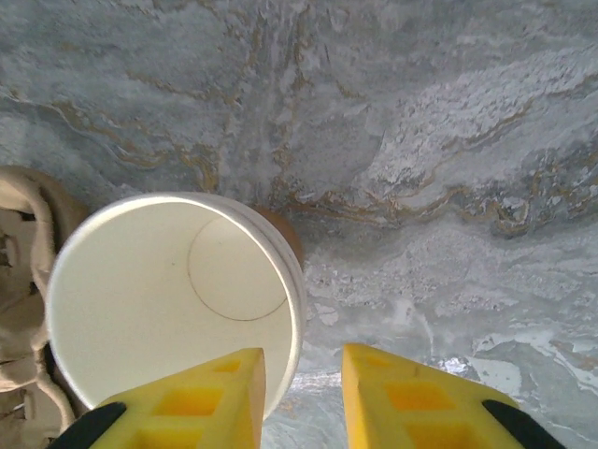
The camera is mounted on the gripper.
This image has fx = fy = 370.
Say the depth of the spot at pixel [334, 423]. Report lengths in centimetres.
Estimated at 24.1 cm.

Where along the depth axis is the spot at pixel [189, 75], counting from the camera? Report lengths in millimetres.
Somewhere near 227 mm.

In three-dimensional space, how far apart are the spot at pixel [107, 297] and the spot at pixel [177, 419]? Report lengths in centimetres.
Just about 10.3 cm.

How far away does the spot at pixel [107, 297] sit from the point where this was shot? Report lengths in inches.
5.7 in.

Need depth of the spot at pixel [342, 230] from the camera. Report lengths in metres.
Around 0.225 m.

